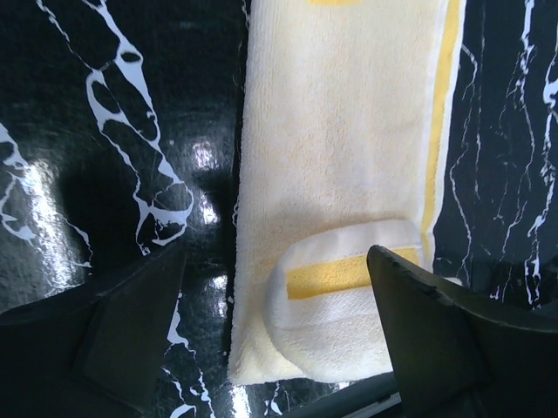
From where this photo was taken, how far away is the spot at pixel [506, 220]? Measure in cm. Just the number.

25.4

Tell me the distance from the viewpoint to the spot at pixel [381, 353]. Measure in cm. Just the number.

18.3

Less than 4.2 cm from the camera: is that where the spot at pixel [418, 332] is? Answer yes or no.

no

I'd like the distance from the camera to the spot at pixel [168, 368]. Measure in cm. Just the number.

16.9

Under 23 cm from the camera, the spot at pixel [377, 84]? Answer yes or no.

yes

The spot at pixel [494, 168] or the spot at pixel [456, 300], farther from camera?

spot at pixel [494, 168]

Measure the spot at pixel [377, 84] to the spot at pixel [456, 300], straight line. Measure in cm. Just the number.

13.1

